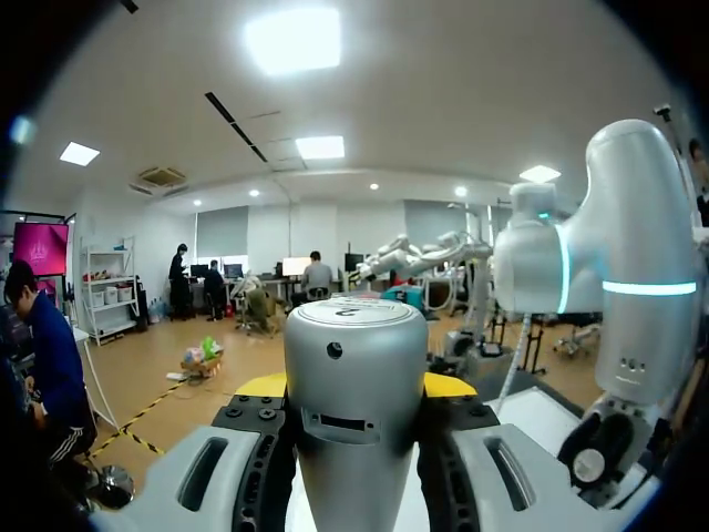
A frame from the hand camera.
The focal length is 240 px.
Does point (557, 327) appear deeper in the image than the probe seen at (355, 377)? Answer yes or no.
Yes
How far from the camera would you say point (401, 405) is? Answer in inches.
2.7
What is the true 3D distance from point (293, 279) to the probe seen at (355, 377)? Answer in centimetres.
451.3
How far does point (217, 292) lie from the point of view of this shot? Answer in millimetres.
4160
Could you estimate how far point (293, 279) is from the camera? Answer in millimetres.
4388
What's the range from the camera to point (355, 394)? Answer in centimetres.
6.4
